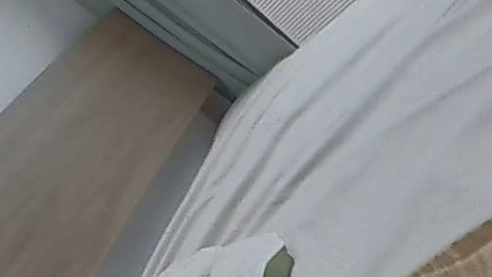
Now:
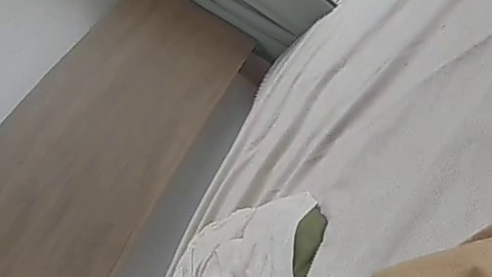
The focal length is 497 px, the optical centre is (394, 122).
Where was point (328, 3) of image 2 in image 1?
[290, 44]
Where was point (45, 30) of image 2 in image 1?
[8, 57]
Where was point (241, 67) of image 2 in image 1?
[202, 105]
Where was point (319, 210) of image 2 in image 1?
[286, 250]
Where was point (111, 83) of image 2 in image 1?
[72, 116]
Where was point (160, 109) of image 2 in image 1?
[121, 144]
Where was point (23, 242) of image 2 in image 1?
out of view
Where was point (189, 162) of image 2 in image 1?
[148, 197]
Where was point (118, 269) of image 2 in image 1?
out of view
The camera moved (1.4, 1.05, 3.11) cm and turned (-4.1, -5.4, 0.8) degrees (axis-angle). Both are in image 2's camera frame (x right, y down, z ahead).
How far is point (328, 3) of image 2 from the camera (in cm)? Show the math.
In image 1: (290, 44)
Lens distortion: small
Corrected for the turn = (290, 44) rotated by (4.1, 5.4, -0.8) degrees = (336, 10)
Parallax in x = 336 − 328 = 8 px, too small to triangulate
Depth by eye ≈ 137.9 cm
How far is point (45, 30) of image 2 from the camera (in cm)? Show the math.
In image 1: (8, 57)
Lens distortion: too large to triangulate
Depth by eye ≈ 114.4 cm
